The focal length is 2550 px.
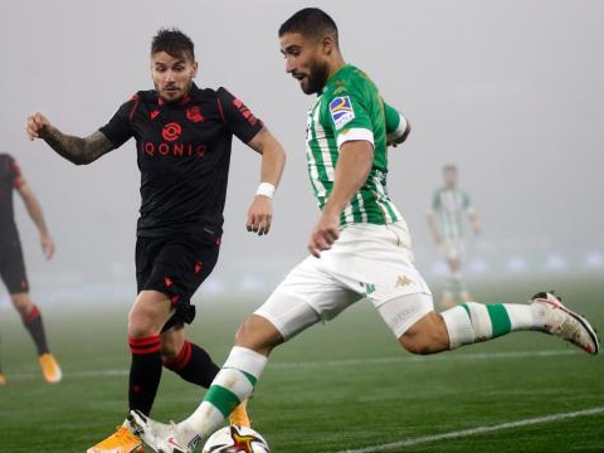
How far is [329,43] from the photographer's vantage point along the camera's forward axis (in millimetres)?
10925

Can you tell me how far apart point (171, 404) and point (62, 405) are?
0.82 m

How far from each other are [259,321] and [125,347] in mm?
21162

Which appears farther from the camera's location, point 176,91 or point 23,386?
point 23,386

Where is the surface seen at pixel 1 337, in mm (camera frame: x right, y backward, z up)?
(-4961, -42025, -1841)

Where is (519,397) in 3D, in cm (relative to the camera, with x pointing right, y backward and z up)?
(135, -1585, -106)

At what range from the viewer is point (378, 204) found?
1085 centimetres

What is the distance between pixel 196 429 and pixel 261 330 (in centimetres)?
55

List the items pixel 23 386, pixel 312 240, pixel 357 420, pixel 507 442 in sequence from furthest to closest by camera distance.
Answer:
1. pixel 23 386
2. pixel 357 420
3. pixel 507 442
4. pixel 312 240

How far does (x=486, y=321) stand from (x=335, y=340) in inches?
754

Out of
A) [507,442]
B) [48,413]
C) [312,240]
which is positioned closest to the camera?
[312,240]

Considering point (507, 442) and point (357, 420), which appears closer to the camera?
point (507, 442)

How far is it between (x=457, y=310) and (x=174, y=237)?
2377 mm

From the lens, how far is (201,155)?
43.3 ft

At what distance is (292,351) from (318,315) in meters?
16.7

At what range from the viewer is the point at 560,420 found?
1319 cm

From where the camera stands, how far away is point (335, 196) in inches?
398

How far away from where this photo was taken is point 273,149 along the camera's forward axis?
42.4 ft

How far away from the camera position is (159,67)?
12.9 m

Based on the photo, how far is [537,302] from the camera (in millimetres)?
11376

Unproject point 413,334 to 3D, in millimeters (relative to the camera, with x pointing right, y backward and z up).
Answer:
(457, -10461, -442)

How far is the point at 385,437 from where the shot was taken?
12.9 meters

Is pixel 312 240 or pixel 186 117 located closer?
pixel 312 240
